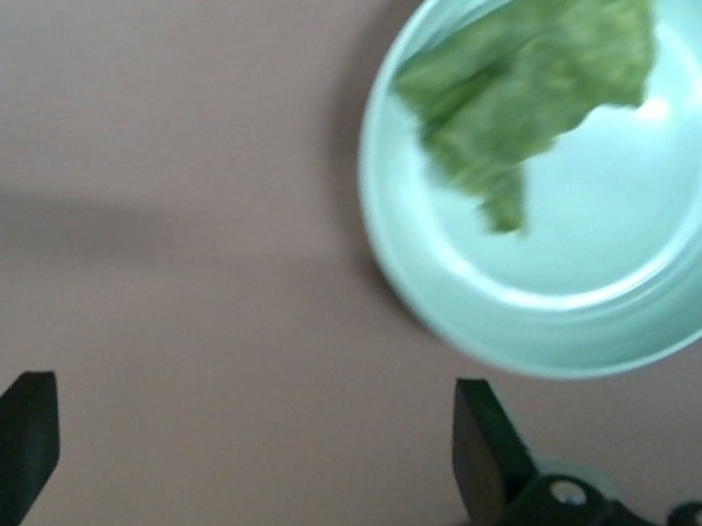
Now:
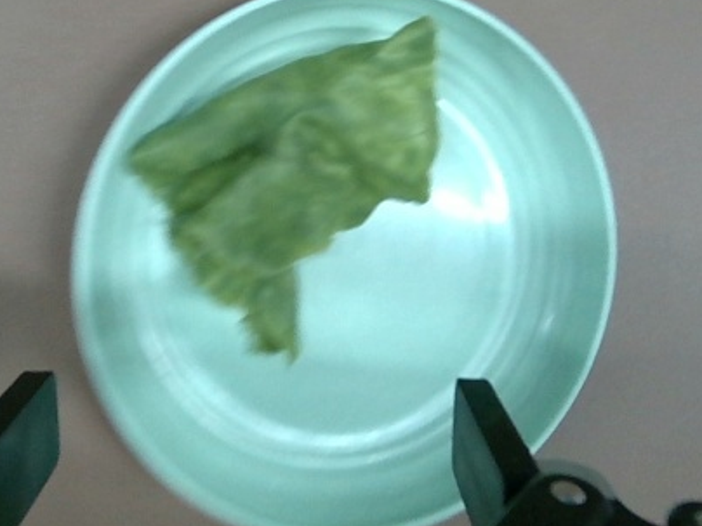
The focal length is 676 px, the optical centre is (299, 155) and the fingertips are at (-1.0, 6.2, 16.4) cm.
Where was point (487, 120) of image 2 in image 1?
[693, 32]
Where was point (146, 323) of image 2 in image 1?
[409, 209]
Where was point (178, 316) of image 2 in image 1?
[431, 204]
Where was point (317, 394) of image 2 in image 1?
[540, 265]
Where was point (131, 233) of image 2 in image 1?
[393, 140]
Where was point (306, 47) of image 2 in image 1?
out of view
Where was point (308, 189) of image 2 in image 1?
[537, 100]
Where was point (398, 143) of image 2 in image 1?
[620, 59]
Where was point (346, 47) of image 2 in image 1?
out of view
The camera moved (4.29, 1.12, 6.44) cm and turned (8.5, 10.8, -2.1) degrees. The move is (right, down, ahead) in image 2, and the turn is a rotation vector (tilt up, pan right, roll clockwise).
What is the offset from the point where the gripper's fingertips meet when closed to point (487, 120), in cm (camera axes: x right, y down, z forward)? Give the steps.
In image 1: (693, 32)
Lens distortion: too large to triangulate
Estimated depth ≈ 26.5 cm
Right of the camera = (x − centre x) × depth / focal length = (487 − 299) × 26.5 / 676 = 7.4 cm
Down from the camera = (y − centre y) × depth / focal length = (120 − 155) × 26.5 / 676 = -1.4 cm
Offset = (right, down, depth) − fingertips = (7.4, -1.4, 26.5) − (-1.0, 6.2, 16.4) = (8.4, -7.6, 10.1) cm
Is that point where the fingertips would close? no
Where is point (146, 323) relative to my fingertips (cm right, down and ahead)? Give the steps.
In image 1: (409, 209)
Lens distortion: small
Corrected for the turn = (409, 209) rotated by (-8.5, -10.8, 2.1) degrees = (278, 313)
Shift in x = 278 − 146 = 132 px
Pixels from centre = 278 − 299 = -21 px
Depth = (focal length × move right − pixels from centre × move ahead) / shift = (676 × 4.29 − (-21) × 6.44) / 132 = (2900.04 − (-135.24)) / 132 = 3035.28 / 132 = 23.0 cm
Right of the camera = (x − centre x) × depth / focal length = (146 − 299) × 23.0 / 676 = -5.2 cm
Down from the camera = (y − centre y) × depth / focal length = (323 − 155) × 23.0 / 676 = 5.7 cm
Offset = (right, down, depth) − fingertips = (-5.2, 5.7, 23.0) − (-1.0, 6.2, 16.4) = (-4.2, -0.5, 6.6) cm
Is that point where the fingertips would close? no
